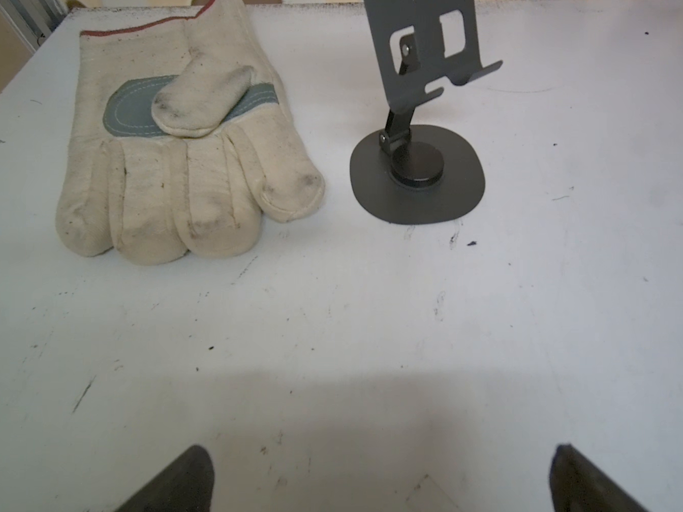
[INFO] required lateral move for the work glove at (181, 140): left
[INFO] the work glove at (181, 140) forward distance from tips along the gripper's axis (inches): 6.0
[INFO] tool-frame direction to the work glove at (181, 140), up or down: up
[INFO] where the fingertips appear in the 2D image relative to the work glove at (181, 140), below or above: below
